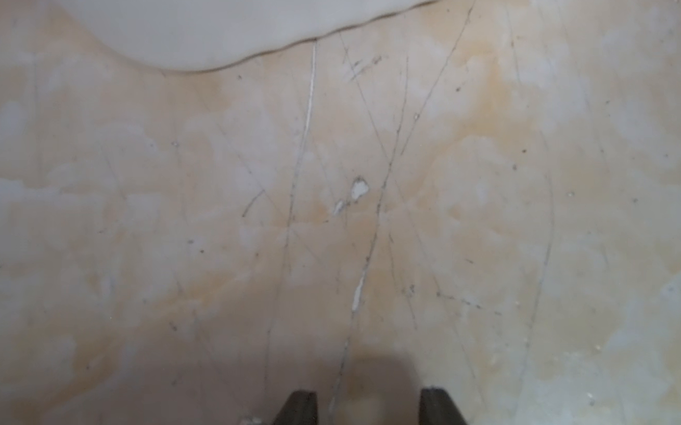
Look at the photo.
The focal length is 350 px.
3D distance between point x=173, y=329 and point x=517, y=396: 10.6 centimetres
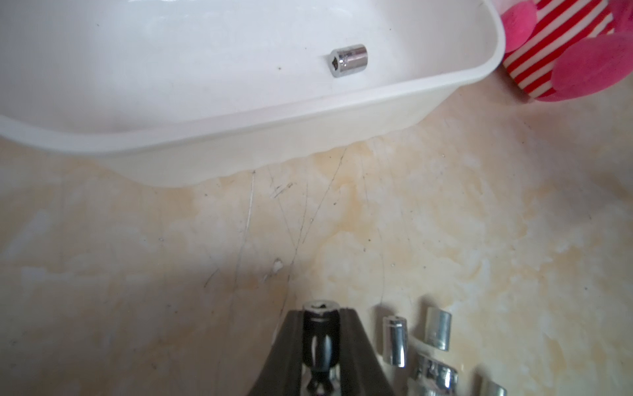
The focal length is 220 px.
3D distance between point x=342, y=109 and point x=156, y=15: 16.5 centimetres
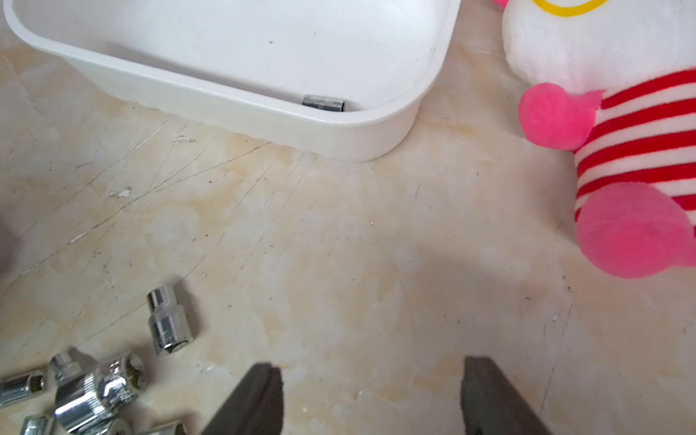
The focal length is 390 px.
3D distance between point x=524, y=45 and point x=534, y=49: 0.6 centimetres
